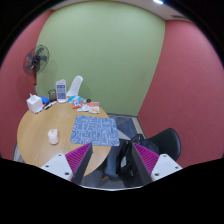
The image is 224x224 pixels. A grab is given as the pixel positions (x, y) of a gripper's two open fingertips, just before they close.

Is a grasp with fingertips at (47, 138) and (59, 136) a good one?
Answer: Yes

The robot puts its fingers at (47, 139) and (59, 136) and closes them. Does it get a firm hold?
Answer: Yes

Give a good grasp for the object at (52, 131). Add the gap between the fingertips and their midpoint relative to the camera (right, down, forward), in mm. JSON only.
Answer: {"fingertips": [[47, 137], [59, 136]], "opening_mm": 84, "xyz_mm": [-348, 149, 416]}

